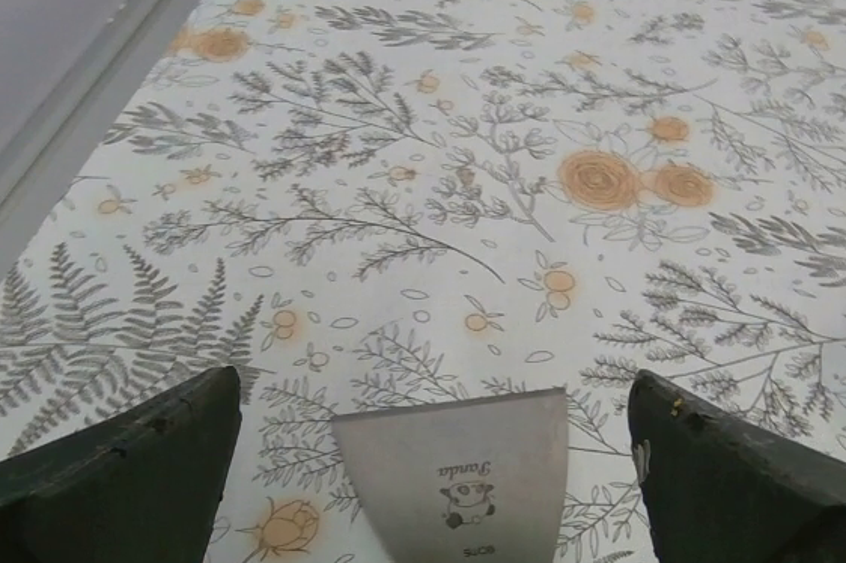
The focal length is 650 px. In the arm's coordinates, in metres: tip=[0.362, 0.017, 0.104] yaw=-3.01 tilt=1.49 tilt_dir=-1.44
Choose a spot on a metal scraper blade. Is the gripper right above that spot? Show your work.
Metal scraper blade: pixel (453, 465)
Where the gripper would land: (421, 509)
Gap right in the image: about 0.011 m
Gap up in the image: about 0.017 m
Image right, in the arm's axes = (cos(yaw), sin(yaw)) = (cos(-3.01), sin(-3.01)) = (-0.991, -0.131)
Image up, in the arm's axes = (-sin(yaw), cos(yaw)) = (0.131, -0.991)
Move = gap right * image right + gap up * image up = 0.011 * (-0.991, -0.131) + 0.017 * (0.131, -0.991) = (-0.009, -0.018) m
Goal = tip + move = (0.362, 0.017) + (-0.009, -0.018) = (0.353, -0.001) m
Length of the move = sqrt((-0.009)^2 + (-0.018)^2) = 0.02012 m
Lined up (within 0.02 m)? 0.02012 >= 0.02, so no
